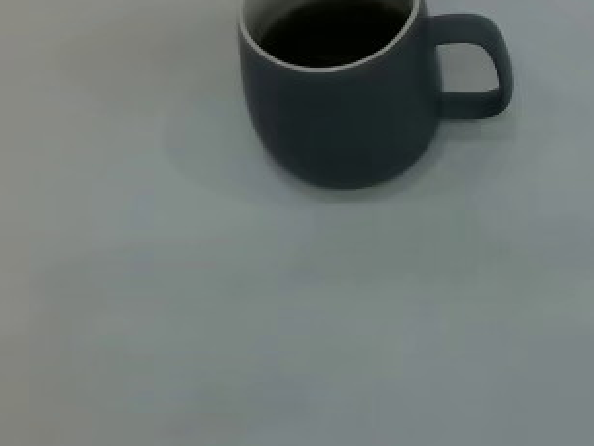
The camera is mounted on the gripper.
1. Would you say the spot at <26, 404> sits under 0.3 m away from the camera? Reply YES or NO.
NO.
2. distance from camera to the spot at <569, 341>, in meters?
It's about 0.51 m away.
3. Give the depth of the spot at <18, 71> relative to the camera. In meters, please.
0.64 m.
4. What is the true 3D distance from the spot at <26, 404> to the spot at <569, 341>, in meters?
roughly 0.24 m
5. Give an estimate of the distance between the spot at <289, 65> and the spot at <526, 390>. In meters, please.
About 0.18 m apart.
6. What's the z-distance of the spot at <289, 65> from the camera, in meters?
About 0.53 m from the camera.
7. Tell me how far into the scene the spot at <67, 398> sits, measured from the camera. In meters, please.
Looks like 0.53 m.
